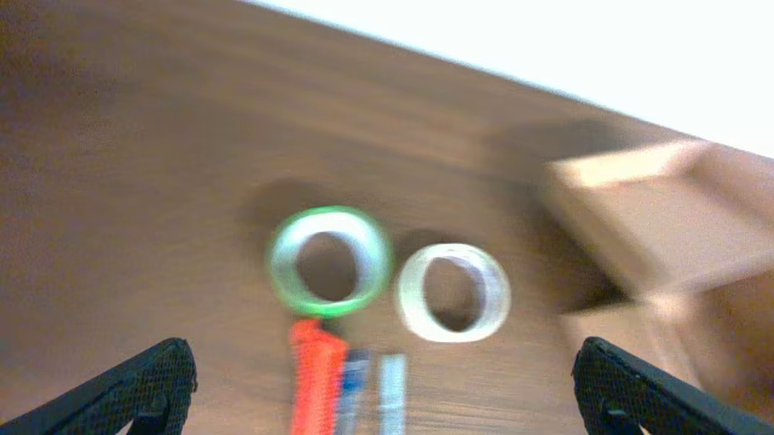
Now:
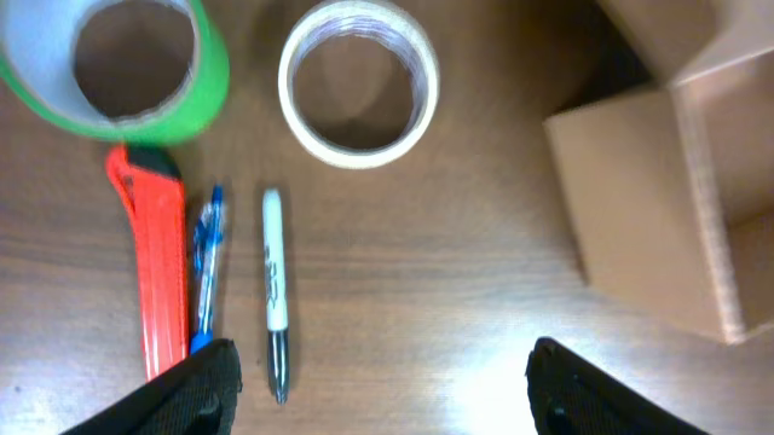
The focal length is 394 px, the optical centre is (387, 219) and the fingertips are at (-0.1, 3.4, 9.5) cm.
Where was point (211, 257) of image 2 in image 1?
[353, 399]
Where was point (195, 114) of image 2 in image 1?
[362, 301]
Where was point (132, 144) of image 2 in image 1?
[320, 315]
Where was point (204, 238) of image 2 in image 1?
[349, 385]
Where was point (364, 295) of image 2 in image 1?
out of view
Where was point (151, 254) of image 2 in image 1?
[316, 392]
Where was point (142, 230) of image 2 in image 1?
[312, 374]
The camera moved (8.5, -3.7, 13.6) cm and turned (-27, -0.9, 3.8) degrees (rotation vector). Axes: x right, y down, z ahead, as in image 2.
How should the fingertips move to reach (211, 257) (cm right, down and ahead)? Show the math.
Match in image 1: (353, 399)
Lens distortion: small
With the camera's turn undone = (353, 399) rotated by (27, 0.9, -3.8) degrees = (367, 204)
Parallax in x = 367 − 211 = 156 px
Pixels from centre = 367 − 387 = -20 px
Depth = (focal length × move right − pixels from centre × move ahead) ÷ parallax = (394 × 8.5 − (-20) × 13.6) ÷ 156 = (3349 − (-272)) ÷ 156 = 3621 ÷ 156 = 23.2 cm
Right of the camera = (x − centre x) × depth ÷ focal length = (211 − 387) × 23.2 ÷ 394 = -10.4 cm
Down from the camera = (y − centre y) × depth ÷ focal length = (257 − 219) × 23.2 ÷ 394 = 2.2 cm
From the fingertips = (right, down, depth) − fingertips = (-10.4, 2.2, 23.2) − (-0.1, 3.4, 9.5) = (-10.3, -1.2, 13.7) cm
Between the fingers? no
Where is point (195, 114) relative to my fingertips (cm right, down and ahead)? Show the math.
Match in image 1: (362, 301)
Lens distortion: small
With the camera's turn undone = (362, 301) rotated by (27, 0.9, -3.8) degrees = (367, 113)
Parallax in x = 367 − 195 = 172 px
Pixels from centre = 367 − 387 = -20 px
Depth = (focal length × move right − pixels from centre × move ahead) ÷ parallax = (394 × 8.5 − (-20) × 13.6) ÷ 172 = (3349 − (-272)) ÷ 172 = 3621 ÷ 172 = 21.1 cm
Right of the camera = (x − centre x) × depth ÷ focal length = (195 − 387) × 21.1 ÷ 394 = -10.3 cm
Down from the camera = (y − centre y) × depth ÷ focal length = (114 − 219) × 21.1 ÷ 394 = -5.6 cm
From the fingertips = (right, down, depth) − fingertips = (-10.3, -5.6, 21.1) − (-0.1, 3.4, 9.5) = (-10.2, -9.0, 11.6) cm
Between the fingers? no
